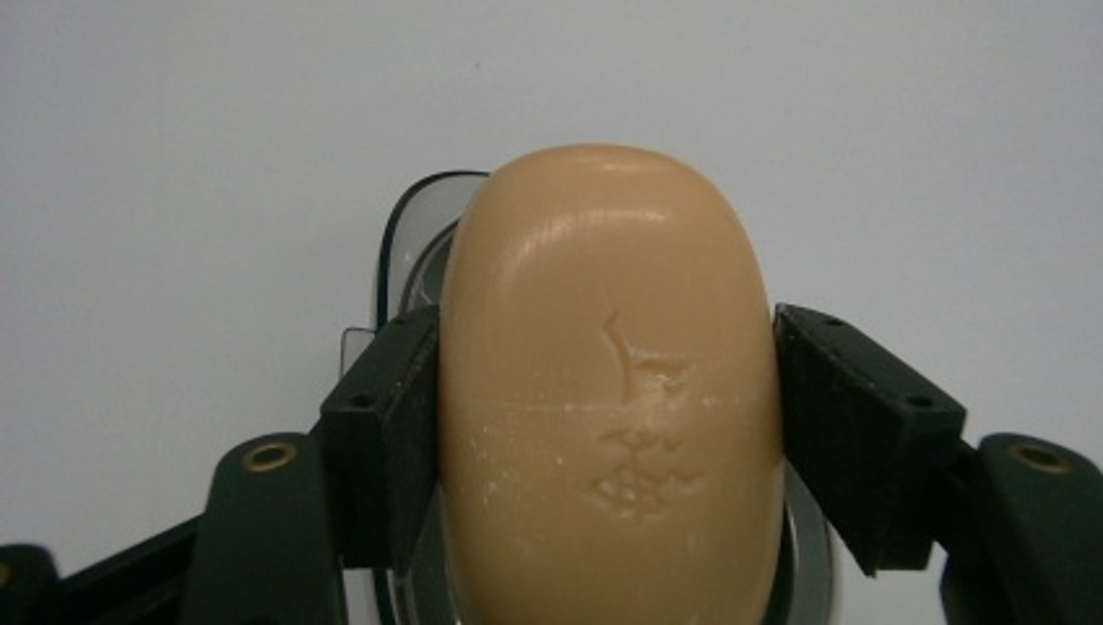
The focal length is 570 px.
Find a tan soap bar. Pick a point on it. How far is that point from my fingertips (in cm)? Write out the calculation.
Where the fingertips would meet: pixel (599, 350), depth ≈ 11.4 cm
Tan soap bar: pixel (610, 410), depth ≈ 8.0 cm
Ahead = object depth - fingertip depth = 8.0 - 11.4 = -3.4 cm
Right of the fingertips ≈ -0.1 cm
Down from the fingertips ≈ 0.6 cm
Total distance = √(ahead² + right² + down²) = √((-3.4)² + (-0.1)² + 0.6²) = 3.5 cm
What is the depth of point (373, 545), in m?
0.071
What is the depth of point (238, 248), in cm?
19.4
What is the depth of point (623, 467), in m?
0.079
